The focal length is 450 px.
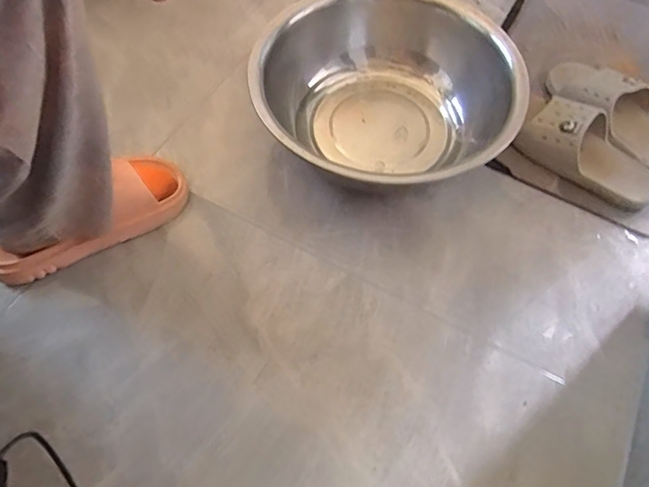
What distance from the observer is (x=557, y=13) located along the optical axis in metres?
0.862

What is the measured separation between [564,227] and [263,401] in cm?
48.9

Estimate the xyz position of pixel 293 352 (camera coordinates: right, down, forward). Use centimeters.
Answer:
(-3.8, 13.7, 56.2)

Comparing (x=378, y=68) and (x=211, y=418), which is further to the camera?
(x=378, y=68)

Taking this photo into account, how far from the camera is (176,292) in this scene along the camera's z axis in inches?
23.42

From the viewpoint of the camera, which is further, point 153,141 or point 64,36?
point 153,141

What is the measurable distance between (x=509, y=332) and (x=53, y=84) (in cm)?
56.2

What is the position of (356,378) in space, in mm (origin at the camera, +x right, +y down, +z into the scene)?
(40, 166, 550)

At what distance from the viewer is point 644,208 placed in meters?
0.643

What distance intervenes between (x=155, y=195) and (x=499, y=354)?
50.1cm

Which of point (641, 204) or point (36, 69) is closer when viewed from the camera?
point (36, 69)

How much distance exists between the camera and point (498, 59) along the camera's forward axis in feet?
2.141

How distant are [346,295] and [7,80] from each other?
41.4cm

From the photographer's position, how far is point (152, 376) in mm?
552

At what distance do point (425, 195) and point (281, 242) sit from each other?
22.4 centimetres

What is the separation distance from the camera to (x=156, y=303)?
589 mm

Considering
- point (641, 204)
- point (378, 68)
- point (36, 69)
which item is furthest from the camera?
point (378, 68)

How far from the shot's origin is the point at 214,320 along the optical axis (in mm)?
579

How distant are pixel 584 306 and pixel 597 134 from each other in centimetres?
28.1

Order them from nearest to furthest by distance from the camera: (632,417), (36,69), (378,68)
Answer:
(36,69)
(632,417)
(378,68)

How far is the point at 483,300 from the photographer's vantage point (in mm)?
585

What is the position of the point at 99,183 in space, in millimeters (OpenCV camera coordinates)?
(-257, -69, 523)

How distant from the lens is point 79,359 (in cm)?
55.7
